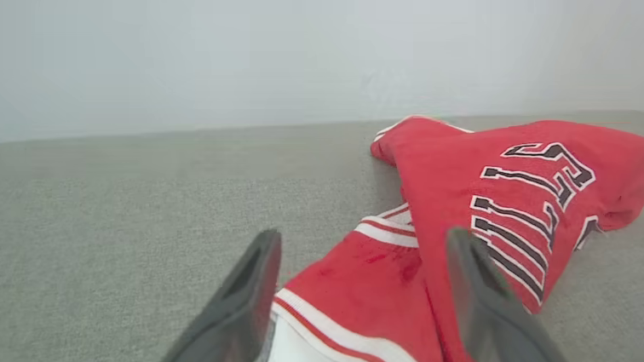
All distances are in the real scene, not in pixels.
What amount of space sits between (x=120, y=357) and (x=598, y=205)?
1.000ft

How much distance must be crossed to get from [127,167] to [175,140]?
0.208 ft

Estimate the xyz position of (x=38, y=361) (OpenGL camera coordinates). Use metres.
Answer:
(-0.134, -0.085, -0.192)

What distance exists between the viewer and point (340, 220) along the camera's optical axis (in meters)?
0.289

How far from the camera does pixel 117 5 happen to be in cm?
50.9

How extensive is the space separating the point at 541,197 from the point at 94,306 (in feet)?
0.846

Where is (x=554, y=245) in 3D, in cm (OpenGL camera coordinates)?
(13.7, -3.7, -22.6)

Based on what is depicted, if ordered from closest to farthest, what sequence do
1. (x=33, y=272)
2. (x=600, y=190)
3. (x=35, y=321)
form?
(x=35, y=321), (x=33, y=272), (x=600, y=190)

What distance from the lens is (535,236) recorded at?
0.214 meters

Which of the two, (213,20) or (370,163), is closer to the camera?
(370,163)

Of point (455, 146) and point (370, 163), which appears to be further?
point (370, 163)

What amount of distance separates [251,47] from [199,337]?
53.3 cm

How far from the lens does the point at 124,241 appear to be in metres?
0.264

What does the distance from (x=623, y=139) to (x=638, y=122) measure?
0.333 m

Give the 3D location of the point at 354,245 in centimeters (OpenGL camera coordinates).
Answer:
(2.1, -4.0, -25.0)

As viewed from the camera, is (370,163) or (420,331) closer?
(420,331)

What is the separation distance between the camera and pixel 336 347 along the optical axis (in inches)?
7.31

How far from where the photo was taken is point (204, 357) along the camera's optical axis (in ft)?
0.235

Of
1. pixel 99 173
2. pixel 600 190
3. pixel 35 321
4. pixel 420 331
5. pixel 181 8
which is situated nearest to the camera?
pixel 420 331

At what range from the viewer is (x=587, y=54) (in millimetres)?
692

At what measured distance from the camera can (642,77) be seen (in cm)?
73.9

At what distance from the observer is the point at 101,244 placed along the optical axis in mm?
262

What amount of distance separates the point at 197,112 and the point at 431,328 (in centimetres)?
48.9
